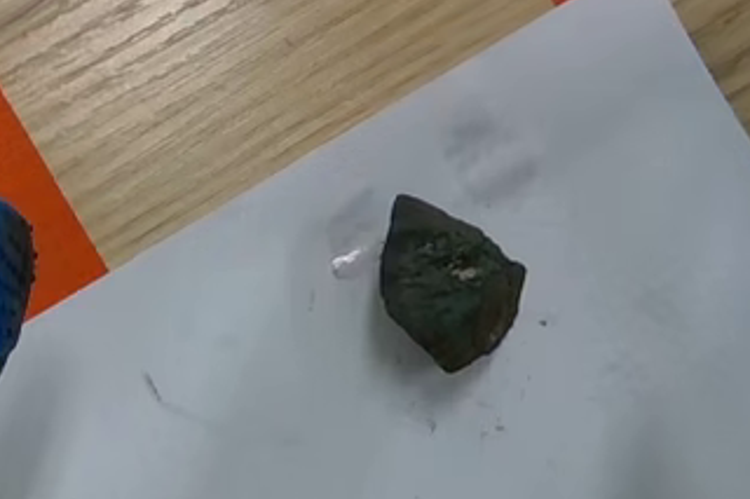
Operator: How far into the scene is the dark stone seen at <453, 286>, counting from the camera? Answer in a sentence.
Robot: The dark stone seen at <453, 286> sits about 5.6 inches away.
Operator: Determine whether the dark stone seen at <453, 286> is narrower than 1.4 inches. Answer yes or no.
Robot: Yes.
